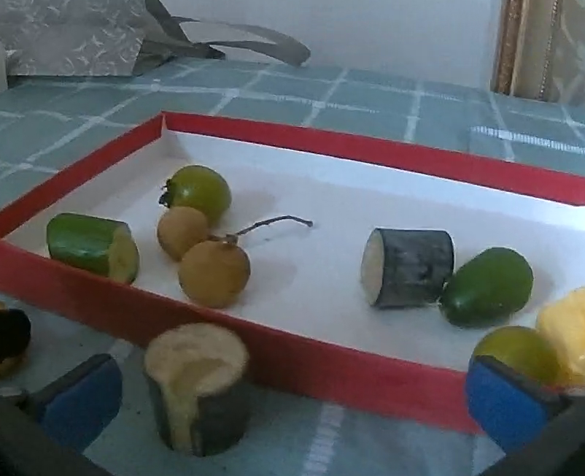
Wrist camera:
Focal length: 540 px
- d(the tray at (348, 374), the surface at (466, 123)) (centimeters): 39.2
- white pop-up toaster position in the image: Not in this picture
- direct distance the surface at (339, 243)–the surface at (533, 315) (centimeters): 11.0
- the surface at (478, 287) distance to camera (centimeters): 22.6
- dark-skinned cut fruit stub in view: Yes
